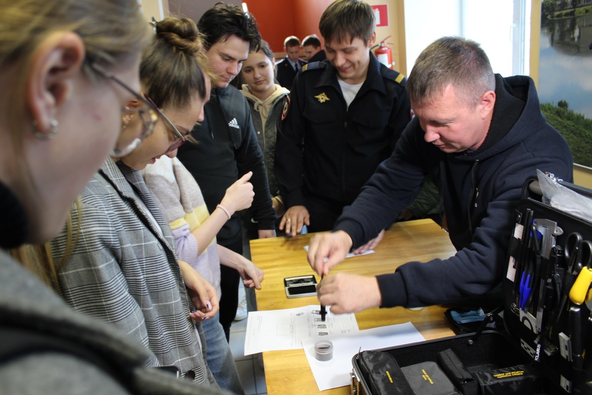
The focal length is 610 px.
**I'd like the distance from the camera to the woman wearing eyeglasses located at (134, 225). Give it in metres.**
approximately 1.31 m

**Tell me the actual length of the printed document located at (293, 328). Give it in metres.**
approximately 0.28 m

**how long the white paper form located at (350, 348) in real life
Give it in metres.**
approximately 0.27 m

